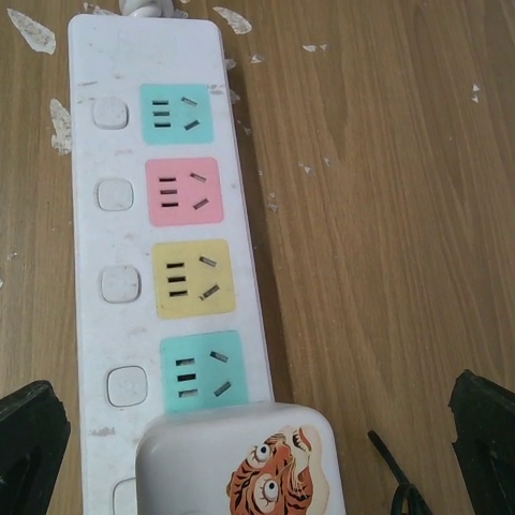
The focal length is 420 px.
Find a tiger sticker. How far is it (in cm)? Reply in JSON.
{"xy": [280, 480], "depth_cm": 11.3}
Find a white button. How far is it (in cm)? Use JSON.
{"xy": [128, 381], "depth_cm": 16.6}
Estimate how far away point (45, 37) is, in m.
0.237
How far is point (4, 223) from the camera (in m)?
0.203
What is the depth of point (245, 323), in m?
0.183
